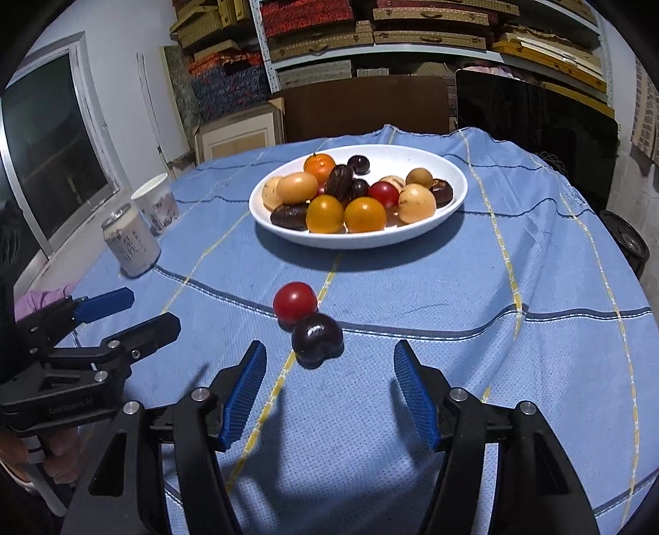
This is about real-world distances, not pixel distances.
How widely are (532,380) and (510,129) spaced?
2963 mm

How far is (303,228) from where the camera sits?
251 mm

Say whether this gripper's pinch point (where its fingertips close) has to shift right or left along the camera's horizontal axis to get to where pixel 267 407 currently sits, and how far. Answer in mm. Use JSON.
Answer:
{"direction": "left", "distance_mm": 42}

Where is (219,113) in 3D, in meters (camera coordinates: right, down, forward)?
(-0.710, -1.061, 1.238)

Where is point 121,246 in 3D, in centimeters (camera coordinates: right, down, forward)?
(-26.9, -4.3, 24.1)

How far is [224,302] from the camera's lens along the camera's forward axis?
215 millimetres

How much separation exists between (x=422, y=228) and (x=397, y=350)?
0.120m

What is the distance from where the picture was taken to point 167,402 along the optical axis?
0.492 feet

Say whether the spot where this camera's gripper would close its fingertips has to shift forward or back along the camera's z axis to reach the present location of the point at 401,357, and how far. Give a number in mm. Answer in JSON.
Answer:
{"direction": "back", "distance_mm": 21}

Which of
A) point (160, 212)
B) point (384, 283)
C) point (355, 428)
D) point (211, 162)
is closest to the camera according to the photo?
point (355, 428)

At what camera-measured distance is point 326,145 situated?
1.601 feet

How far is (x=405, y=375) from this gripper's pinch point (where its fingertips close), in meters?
0.043

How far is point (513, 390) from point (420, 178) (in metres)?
0.201

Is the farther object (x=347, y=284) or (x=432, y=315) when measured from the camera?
(x=347, y=284)

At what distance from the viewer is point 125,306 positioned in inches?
6.43

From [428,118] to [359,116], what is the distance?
0.334 meters

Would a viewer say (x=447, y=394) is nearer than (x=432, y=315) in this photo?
Yes

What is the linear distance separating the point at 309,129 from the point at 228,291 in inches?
47.60

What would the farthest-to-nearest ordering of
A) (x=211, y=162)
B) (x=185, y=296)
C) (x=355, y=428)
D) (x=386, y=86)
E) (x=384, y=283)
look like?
(x=386, y=86)
(x=211, y=162)
(x=185, y=296)
(x=384, y=283)
(x=355, y=428)

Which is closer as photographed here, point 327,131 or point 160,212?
point 160,212

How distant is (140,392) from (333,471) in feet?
0.566

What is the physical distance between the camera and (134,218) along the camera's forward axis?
24.7 centimetres

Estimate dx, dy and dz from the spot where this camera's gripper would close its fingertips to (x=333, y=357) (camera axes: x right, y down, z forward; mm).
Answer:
(0, 15, 35)

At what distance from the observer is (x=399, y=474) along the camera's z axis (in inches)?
4.02

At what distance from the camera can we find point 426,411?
7.1cm

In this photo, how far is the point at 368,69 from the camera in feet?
2.984

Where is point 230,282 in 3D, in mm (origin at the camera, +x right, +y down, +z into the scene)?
(-98, 2, 232)
